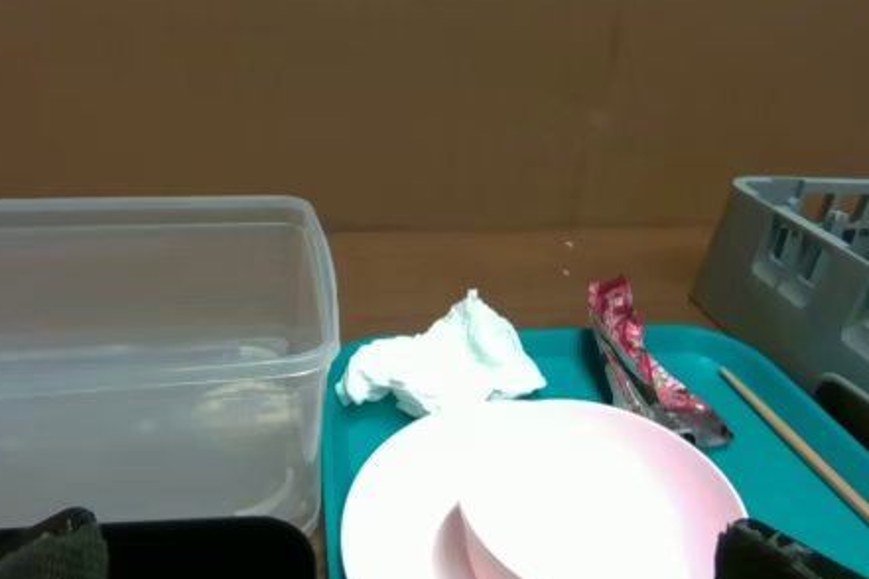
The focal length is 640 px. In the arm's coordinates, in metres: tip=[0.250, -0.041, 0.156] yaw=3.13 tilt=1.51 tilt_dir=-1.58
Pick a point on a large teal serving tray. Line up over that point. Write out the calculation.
Large teal serving tray: pixel (791, 501)
Spot straight below the gripper: below the image
Offset right in the image ≈ 0.213 m
Offset up in the image ≈ 0.181 m
Image right, in the arm's axes = (cos(yaw), sin(yaw)) = (cos(3.13), sin(3.13)) = (-1.000, 0.012)
Image up, in the arm's axes = (-sin(yaw), cos(yaw)) = (-0.012, -1.000)
Move = offset right × image right + offset up × image up = 0.213 × (-1.000, 0.012) + 0.181 × (-0.012, -1.000) = (-0.215, -0.178) m
Target = tip + move = (0.250, -0.041) + (-0.215, -0.178) = (0.035, -0.219) m
Distance to move = √((-0.215)² + (-0.178)²) = 0.279 m
Lined up before moving (within 0.02 m)? 0.279 ≥ 0.02, so no
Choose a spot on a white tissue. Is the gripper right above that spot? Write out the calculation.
White tissue: pixel (458, 365)
Spot straight below the gripper: below the image
Offset right in the image ≈ 0.036 m
Offset up in the image ≈ 0.261 m
Image right, in the arm's axes = (cos(yaw), sin(yaw)) = (cos(3.13), sin(3.13)) = (-1.000, 0.012)
Image up, in the arm's axes = (-sin(yaw), cos(yaw)) = (-0.012, -1.000)
Move = offset right × image right + offset up × image up = 0.036 × (-1.000, 0.012) + 0.261 × (-0.012, -1.000) = (-0.039, -0.261) m
Target = tip + move = (0.250, -0.041) + (-0.039, -0.261) = (0.211, -0.302) m
Distance to move = √((-0.039)² + (-0.261)²) = 0.264 m
Lined up (within 0.02 m)? 0.264 ≥ 0.02, so no
